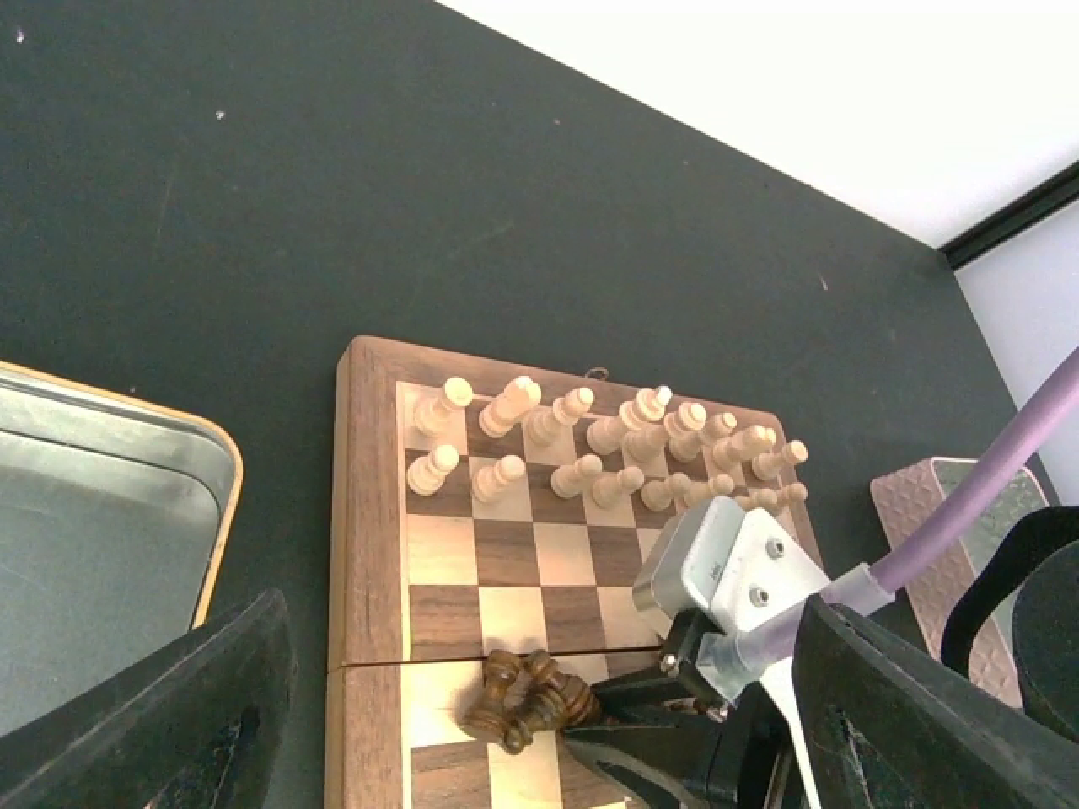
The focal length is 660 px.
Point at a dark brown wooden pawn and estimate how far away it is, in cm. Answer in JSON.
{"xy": [484, 723], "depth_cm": 24.6}
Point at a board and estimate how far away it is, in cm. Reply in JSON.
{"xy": [447, 577], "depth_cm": 27.2}
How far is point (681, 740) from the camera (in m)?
0.21
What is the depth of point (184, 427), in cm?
21.7
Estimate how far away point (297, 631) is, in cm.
25.6
